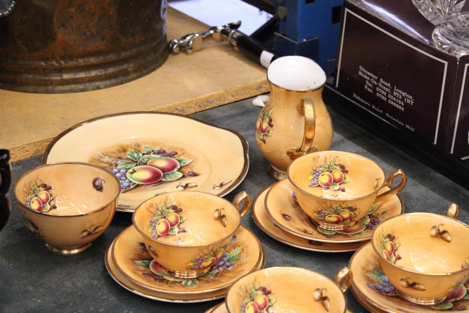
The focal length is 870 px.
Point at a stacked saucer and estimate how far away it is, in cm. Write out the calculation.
Position in the image: (184, 248)
Edge pixels: (105, 263), (253, 235)
Apparent size = sqrt((253 - 105)**2 + (263 - 235)**2) = 151 px
Actual size ~ 14.7 cm
Depth = focal length * actual size / apparent size = 870 * 14.7 / 151 = 84.7 cm
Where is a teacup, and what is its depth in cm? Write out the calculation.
Position in the image: (189, 229)
Edge pixels: (143, 238), (248, 209)
Apparent size = sqrt((248 - 143)**2 + (238 - 209)**2) = 109 px
Actual size ~ 10.9 cm
Depth = focal length * actual size / apparent size = 870 * 10.9 / 109 = 87.0 cm
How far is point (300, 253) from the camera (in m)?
0.91
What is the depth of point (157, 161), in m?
1.06
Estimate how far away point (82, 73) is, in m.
1.25
